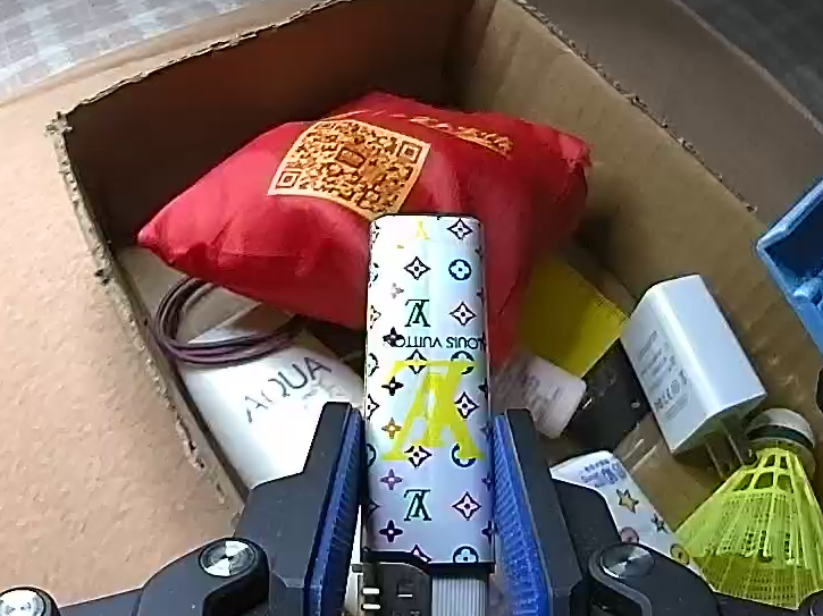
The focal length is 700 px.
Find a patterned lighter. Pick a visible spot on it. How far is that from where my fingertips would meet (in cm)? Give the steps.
Where the fingertips would meet: at (422, 421), depth ≈ 13.1 cm
Patterned lighter: at (425, 294), depth ≈ 13.0 cm
Ahead = object depth − fingertip depth = 13.0 − 13.1 = -0.1 cm
Right of the fingertips ≈ 0.0 cm
Down from the fingertips ≈ -2.4 cm
Distance = √(ahead² + right² + down²) = √((-0.1)² + 0.0² + (-2.4)²) = 2.4 cm
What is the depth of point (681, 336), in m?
0.199
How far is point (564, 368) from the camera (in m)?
0.227
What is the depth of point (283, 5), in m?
0.333
